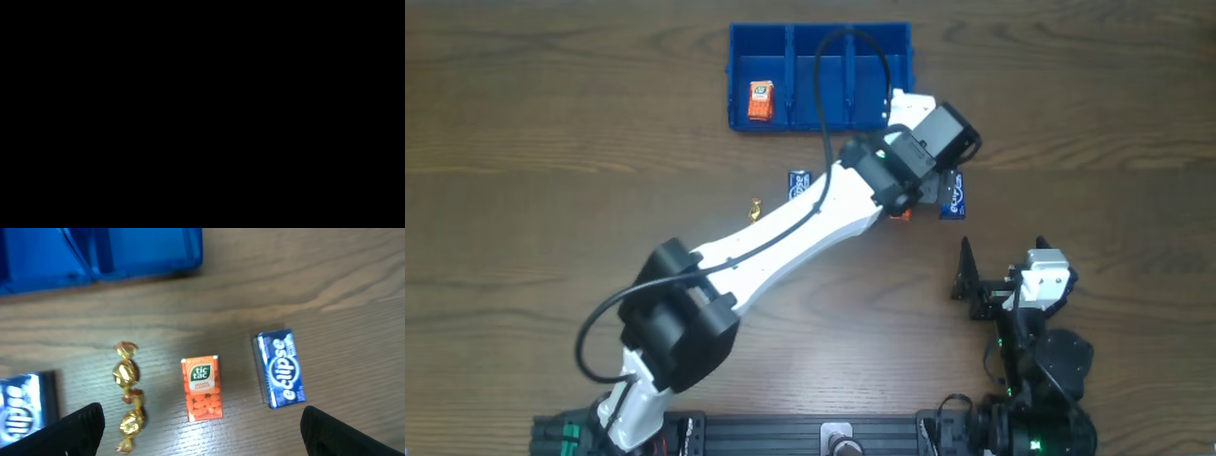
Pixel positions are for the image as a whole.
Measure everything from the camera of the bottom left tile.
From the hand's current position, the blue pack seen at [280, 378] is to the right.
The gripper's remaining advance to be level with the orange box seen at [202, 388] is 3.8 inches.
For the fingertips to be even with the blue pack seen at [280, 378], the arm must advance 4.2 inches.
